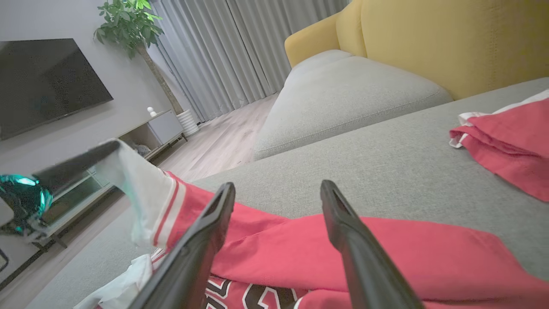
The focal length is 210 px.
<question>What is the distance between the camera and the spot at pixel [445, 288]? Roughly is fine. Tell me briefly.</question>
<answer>Maybe 5 inches.</answer>
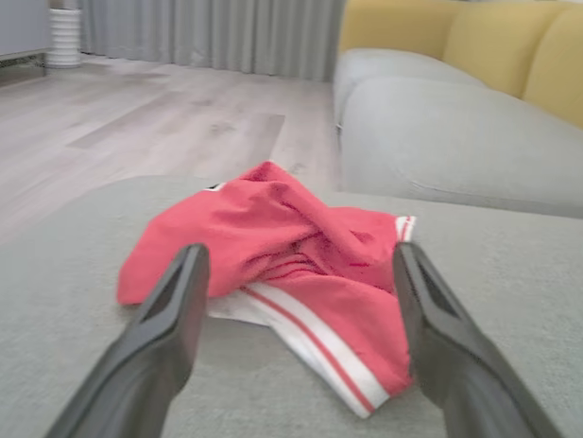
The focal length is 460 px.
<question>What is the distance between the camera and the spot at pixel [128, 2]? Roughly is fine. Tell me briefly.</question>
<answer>Maybe 140 inches.</answer>
